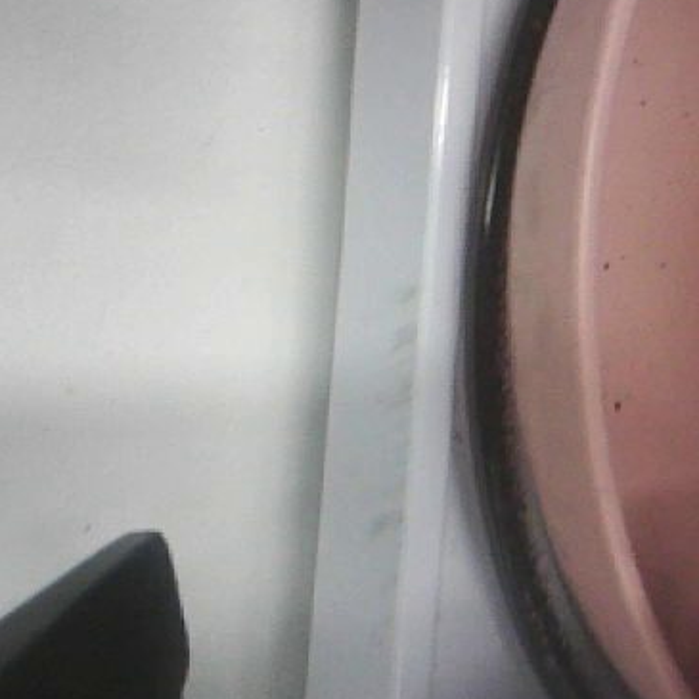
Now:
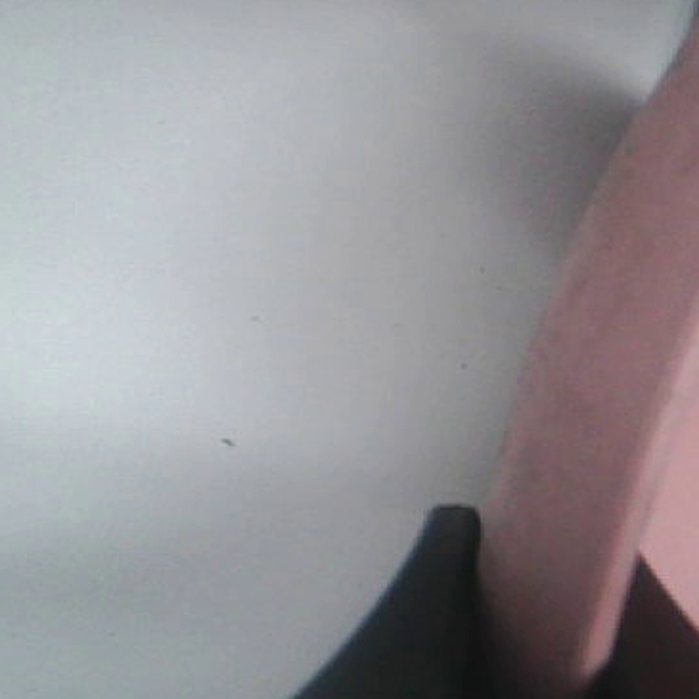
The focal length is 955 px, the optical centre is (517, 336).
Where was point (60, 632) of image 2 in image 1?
out of view
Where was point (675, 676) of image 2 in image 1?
on the gripper
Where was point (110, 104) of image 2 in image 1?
out of view
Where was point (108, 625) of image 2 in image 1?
out of view
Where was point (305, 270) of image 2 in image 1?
out of view
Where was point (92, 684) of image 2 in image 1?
out of view
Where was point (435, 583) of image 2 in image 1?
on the gripper
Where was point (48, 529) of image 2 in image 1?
out of view
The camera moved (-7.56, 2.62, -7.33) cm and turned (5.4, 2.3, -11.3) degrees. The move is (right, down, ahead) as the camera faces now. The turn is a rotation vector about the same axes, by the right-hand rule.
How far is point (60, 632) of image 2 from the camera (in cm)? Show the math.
In image 1: out of view, so can't triangulate
Depth ~ 17.2 cm
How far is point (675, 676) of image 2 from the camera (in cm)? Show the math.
In image 1: it moves with the camera, so can't triangulate
Depth ~ 8.1 cm
